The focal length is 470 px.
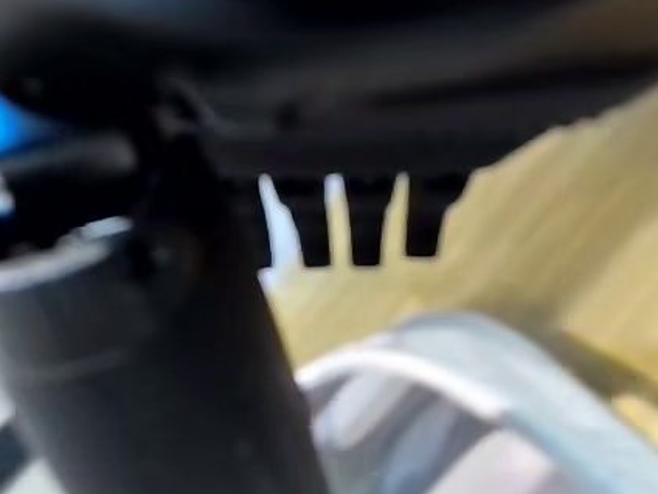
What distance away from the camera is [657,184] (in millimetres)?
150

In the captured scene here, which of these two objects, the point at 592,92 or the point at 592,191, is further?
the point at 592,191

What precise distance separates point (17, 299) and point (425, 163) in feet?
0.168

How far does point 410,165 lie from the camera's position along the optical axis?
6.7 centimetres

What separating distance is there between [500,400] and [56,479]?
0.087 meters

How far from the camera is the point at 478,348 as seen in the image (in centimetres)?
13.0

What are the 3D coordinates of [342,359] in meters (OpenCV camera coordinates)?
(0.004, 0.032, 0.133)

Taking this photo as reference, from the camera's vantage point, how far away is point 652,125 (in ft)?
0.549

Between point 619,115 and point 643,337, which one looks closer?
point 643,337

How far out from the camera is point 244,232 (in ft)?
0.212

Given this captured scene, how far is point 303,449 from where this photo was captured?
7.3cm

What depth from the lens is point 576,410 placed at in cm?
10.4

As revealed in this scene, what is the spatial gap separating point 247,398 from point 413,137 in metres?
0.040

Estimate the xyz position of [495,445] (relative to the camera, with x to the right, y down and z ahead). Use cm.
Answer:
(5.2, 6.1, 14.0)

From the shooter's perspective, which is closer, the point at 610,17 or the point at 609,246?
the point at 610,17

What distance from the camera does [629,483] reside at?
88 millimetres

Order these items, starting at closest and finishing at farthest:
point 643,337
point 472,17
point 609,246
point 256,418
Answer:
point 472,17
point 256,418
point 643,337
point 609,246

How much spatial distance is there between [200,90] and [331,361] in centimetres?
10.1

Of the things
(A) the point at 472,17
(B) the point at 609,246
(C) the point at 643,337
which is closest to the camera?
(A) the point at 472,17

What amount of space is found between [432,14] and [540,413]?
0.091 metres

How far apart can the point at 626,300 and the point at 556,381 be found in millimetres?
40

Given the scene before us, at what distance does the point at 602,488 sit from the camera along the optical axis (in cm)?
8.9

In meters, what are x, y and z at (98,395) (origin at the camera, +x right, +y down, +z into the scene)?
(-0.026, 0.017, 0.053)
